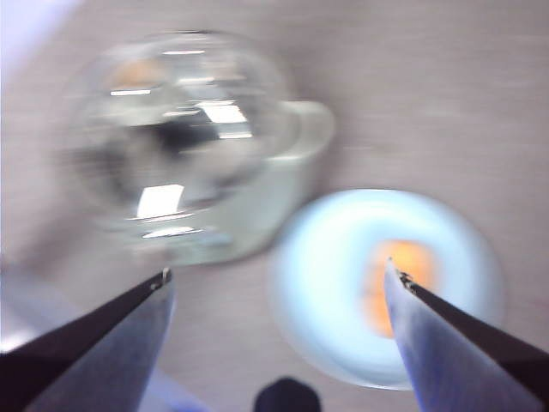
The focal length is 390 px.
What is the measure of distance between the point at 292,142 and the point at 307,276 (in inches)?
5.78

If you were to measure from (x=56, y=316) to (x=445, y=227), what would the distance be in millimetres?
464

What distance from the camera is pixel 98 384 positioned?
0.084 m

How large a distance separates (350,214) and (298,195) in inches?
2.55

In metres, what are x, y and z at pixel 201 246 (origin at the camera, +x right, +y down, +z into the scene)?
(-0.077, 0.041, 0.373)

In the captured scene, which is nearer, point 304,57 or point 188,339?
point 188,339

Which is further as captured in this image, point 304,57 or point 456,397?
point 304,57

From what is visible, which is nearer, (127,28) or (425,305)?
(425,305)

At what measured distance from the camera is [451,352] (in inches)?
3.61

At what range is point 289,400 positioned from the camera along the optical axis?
36.9 cm

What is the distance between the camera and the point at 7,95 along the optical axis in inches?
27.60

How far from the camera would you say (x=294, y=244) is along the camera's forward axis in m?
0.425

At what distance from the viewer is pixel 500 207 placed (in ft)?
1.338

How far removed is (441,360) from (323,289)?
31.6cm

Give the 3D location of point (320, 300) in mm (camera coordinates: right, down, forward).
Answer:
(41, 100, 404)

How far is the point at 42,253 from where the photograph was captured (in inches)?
20.55

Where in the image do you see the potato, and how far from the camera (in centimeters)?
[417,261], 34.9 centimeters

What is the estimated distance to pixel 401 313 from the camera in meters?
0.117
